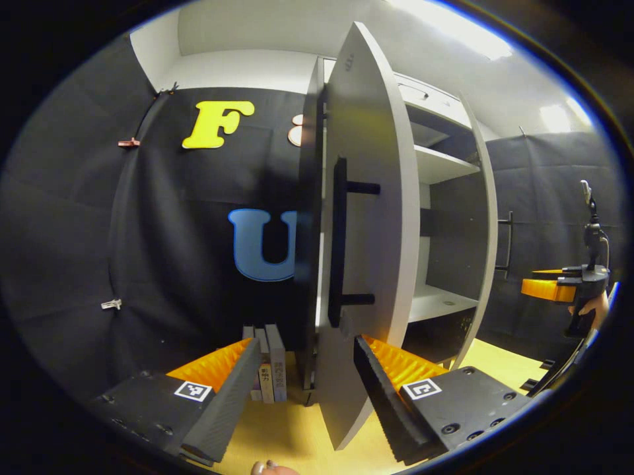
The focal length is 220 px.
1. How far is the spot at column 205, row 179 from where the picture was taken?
About 71.2 centimeters.
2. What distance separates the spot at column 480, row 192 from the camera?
About 49.3 centimeters.
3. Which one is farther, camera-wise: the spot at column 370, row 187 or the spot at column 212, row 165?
The spot at column 212, row 165.
